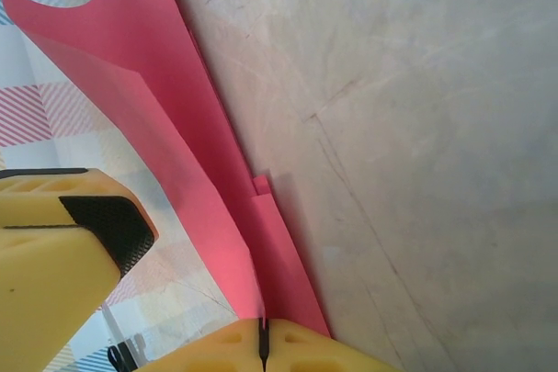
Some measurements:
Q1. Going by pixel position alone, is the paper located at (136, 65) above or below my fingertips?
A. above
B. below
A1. A.

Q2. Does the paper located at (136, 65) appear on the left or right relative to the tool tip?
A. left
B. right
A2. A.

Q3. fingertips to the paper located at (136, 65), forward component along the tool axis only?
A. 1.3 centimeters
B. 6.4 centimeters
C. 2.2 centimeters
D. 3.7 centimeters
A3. D.

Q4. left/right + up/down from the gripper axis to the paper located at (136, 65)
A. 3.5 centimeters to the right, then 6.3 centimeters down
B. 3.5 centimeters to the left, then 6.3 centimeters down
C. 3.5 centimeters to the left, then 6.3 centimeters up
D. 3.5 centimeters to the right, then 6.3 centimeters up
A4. C.

